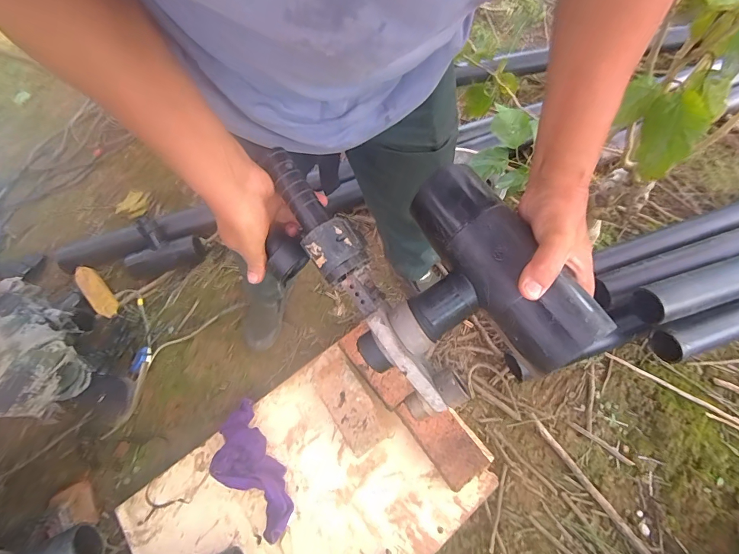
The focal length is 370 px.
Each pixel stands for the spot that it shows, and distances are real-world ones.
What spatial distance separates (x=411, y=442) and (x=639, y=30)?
89.2cm

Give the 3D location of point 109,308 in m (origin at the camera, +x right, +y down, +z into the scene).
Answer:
(-0.778, 0.093, 1.121)

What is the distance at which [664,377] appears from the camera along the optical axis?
3.238 feet

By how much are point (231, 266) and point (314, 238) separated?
91.7 cm

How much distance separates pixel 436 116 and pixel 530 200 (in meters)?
0.221

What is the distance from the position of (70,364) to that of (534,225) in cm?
89.7

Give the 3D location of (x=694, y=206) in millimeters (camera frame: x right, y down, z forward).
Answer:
(1036, -224, 1191)

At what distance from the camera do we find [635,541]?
82.1 centimetres

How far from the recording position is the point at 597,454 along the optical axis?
91.2 centimetres

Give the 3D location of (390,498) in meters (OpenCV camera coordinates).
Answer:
(0.049, 0.518, 0.877)

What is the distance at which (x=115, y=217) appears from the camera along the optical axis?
1.299 meters

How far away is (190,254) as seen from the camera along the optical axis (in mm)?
1209

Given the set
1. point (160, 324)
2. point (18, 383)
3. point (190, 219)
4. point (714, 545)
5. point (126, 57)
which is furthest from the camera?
point (190, 219)

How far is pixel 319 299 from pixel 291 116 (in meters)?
0.761

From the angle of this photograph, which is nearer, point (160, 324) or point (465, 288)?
point (465, 288)

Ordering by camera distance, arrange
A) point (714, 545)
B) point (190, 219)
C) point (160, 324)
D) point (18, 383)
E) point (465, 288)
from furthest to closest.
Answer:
point (190, 219), point (160, 324), point (714, 545), point (18, 383), point (465, 288)

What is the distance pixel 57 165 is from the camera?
140.9 centimetres

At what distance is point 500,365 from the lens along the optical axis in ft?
3.418

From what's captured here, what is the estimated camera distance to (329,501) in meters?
0.873

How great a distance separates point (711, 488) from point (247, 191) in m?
1.162

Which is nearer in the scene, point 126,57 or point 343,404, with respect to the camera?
point 126,57

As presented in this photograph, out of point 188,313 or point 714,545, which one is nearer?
point 714,545

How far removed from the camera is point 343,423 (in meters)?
0.909
